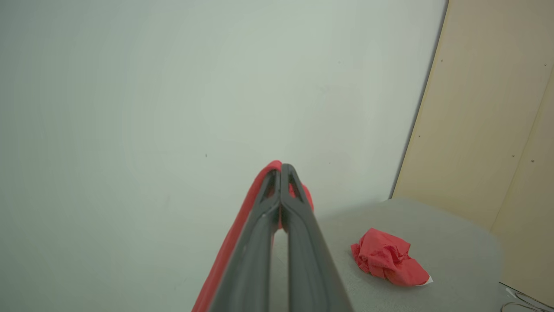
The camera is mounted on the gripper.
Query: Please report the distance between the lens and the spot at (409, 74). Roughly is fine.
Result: around 111 centimeters
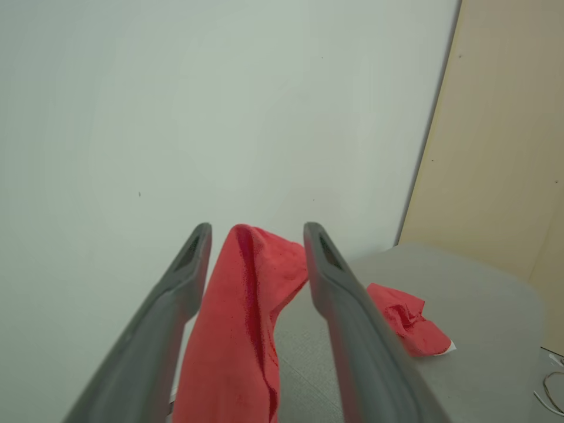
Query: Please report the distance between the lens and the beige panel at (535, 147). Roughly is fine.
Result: around 114 centimeters
